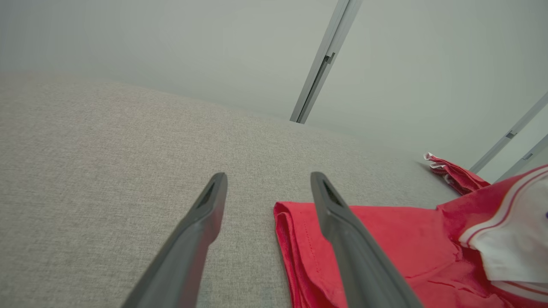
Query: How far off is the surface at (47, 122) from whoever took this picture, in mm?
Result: 227 millimeters.
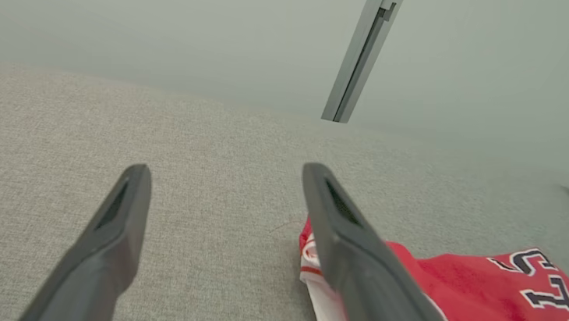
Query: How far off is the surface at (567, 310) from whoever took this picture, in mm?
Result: 276 millimeters.
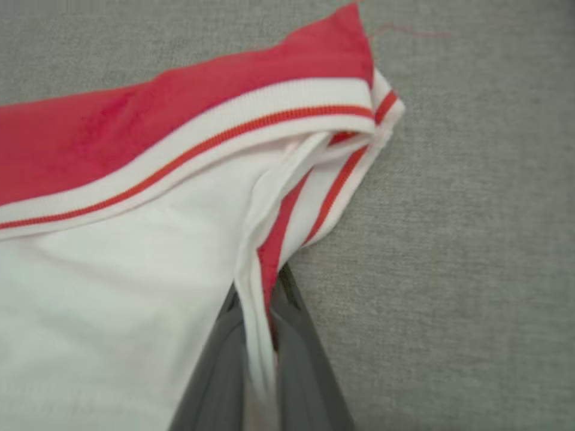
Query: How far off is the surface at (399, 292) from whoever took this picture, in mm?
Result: 94 millimeters.
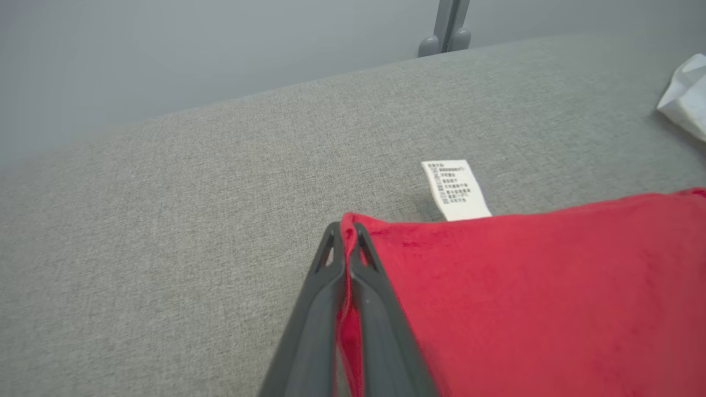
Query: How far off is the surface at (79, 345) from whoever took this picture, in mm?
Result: 128 millimeters.
